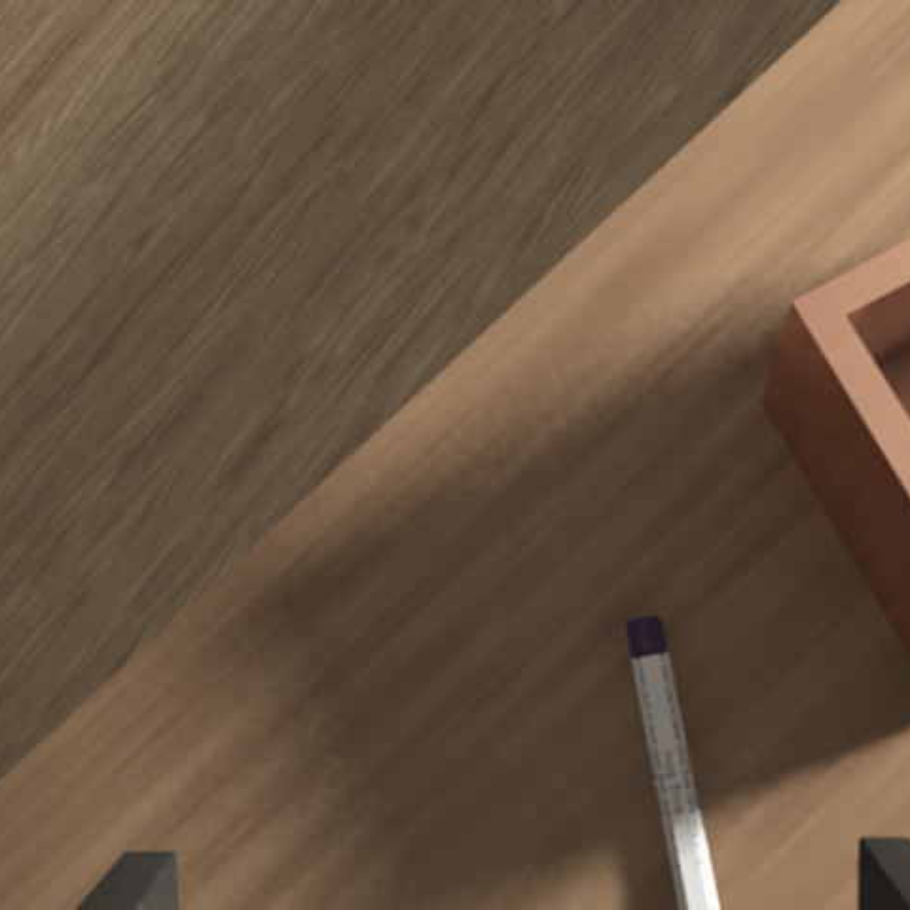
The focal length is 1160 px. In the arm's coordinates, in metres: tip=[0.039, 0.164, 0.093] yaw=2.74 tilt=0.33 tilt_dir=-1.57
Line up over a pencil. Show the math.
Pencil: at (672, 764)
Going straight down, the gripper lands at: (595, 799)
Gap right in the image ≈ 0.017 m
Gap up in the image ≈ 0.008 m
Image right, in the arm's axes = (cos(yaw), sin(yaw)) = (cos(2.74), sin(2.74)) = (-0.920, 0.391)
Image up, in the arm's axes = (-sin(yaw), cos(yaw)) = (-0.391, -0.920)
Move = gap right × image right + gap up × image up = 0.017 × (-0.920, 0.391) + 0.008 × (-0.391, -0.920) = (-0.019, -0.001) m
New position = tip + move = (0.039, 0.164) + (-0.019, -0.001) = (0.020, 0.163) m
Length of the move = √((-0.019)² + (-0.001)²) = 0.019 m
Lined up to begin with (within 0.02 m)? 0.019 < 0.02, so yes
